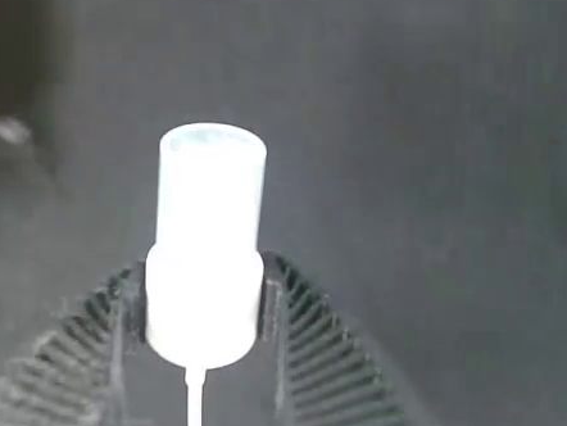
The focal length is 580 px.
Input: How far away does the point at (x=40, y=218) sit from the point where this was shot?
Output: Maybe 222 mm.
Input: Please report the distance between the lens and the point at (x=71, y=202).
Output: The point at (x=71, y=202) sits about 222 mm away.
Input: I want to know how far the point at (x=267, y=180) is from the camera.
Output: Estimated at 232 mm.
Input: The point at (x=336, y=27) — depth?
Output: 227 mm, roughly.
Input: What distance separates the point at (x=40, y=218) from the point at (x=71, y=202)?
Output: The distance is about 14 mm.
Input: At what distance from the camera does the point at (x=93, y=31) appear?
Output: Depth: 215 mm.
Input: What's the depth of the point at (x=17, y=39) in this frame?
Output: Around 212 mm.
